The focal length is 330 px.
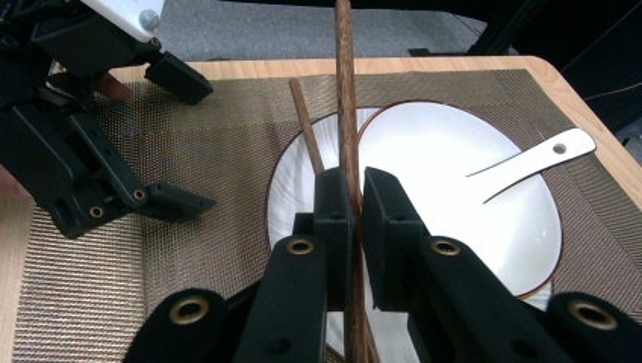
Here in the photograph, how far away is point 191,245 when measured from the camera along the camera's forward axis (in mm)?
194

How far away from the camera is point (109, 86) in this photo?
0.21m

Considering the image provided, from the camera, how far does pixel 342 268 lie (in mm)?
78

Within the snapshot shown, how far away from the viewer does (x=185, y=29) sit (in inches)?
41.56

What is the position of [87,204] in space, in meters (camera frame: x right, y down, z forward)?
(-0.095, 0.010, 0.133)

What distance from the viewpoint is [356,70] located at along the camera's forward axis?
0.31m

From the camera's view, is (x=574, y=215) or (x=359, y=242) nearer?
(x=359, y=242)

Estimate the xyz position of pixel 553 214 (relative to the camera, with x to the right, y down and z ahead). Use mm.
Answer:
(122, 17, 171)

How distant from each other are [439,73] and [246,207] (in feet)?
0.80

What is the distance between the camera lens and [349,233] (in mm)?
77

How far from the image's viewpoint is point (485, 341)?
0.158 feet

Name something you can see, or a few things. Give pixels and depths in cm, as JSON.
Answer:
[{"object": "plate", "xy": [292, 177], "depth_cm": 20.8}]

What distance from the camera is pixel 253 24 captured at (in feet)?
3.70

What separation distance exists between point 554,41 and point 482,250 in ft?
4.11

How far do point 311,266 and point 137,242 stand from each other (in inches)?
6.41

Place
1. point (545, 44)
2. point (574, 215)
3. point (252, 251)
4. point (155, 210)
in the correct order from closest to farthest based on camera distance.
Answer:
point (155, 210)
point (252, 251)
point (574, 215)
point (545, 44)

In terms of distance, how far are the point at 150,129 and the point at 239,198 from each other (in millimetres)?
83

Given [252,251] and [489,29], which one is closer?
[252,251]
